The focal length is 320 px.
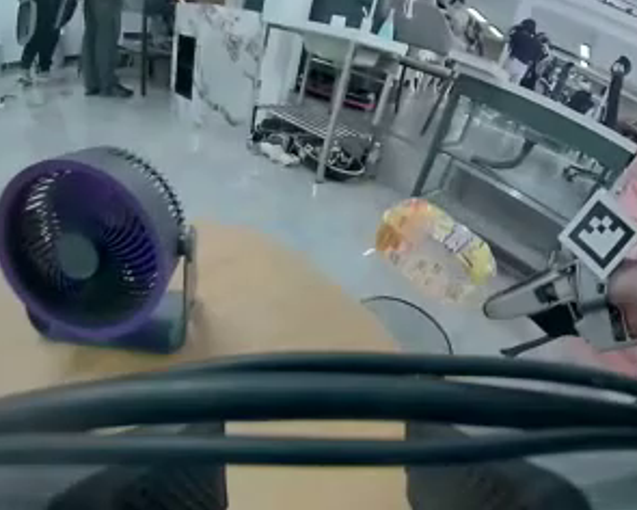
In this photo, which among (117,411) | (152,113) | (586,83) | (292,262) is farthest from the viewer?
(586,83)

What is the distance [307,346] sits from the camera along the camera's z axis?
0.349 metres

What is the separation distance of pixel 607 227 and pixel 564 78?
4.353 feet

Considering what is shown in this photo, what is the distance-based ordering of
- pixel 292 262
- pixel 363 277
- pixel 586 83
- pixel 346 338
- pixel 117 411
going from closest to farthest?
pixel 117 411 → pixel 346 338 → pixel 292 262 → pixel 363 277 → pixel 586 83

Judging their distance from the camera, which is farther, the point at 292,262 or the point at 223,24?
the point at 223,24

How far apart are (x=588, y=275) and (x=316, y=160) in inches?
62.98

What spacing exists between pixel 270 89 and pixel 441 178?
1.227m

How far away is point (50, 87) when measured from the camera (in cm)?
218.8

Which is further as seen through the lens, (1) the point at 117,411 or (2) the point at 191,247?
(2) the point at 191,247

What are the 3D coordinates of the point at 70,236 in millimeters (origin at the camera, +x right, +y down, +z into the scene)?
(-183, -14, 205)

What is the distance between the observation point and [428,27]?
1.545 meters

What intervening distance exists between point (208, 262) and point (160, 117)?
2036 millimetres

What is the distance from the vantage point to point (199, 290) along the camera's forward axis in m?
0.374

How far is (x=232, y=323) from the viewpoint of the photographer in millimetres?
350

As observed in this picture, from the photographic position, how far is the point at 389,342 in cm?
37.7

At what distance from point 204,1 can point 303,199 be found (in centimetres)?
224.9

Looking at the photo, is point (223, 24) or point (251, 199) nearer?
point (251, 199)

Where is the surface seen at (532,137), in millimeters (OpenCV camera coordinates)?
(835, -456, 1115)

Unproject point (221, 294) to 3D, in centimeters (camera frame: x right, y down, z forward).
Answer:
(-11.6, 4.8, 37.8)

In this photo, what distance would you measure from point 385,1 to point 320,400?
202.7cm

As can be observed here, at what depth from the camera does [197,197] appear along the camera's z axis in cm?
133.3

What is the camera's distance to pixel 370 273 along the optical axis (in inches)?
47.29

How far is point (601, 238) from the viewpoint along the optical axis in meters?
0.269
